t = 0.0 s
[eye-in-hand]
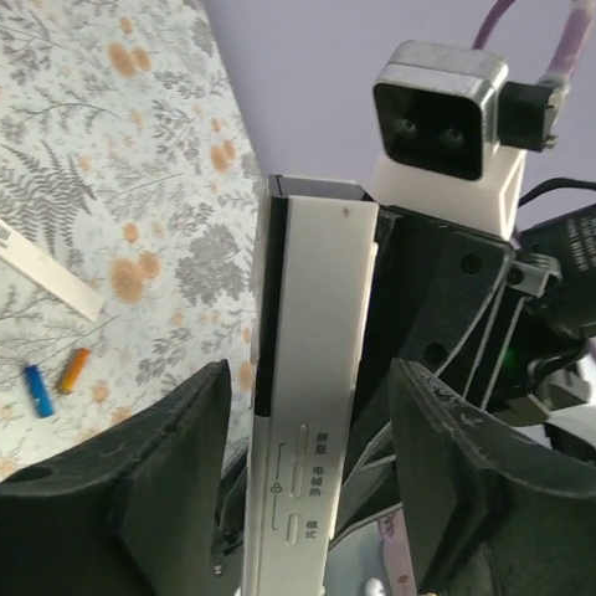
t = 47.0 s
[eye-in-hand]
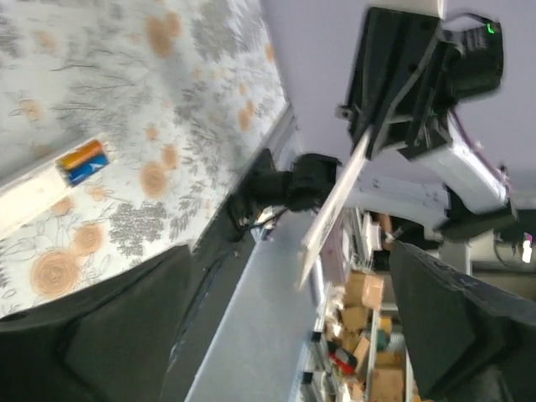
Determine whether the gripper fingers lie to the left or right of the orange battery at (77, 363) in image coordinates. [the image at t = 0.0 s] Right.
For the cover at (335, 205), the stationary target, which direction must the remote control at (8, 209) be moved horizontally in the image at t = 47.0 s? Right.
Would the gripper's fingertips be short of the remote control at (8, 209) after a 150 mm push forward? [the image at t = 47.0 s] No.
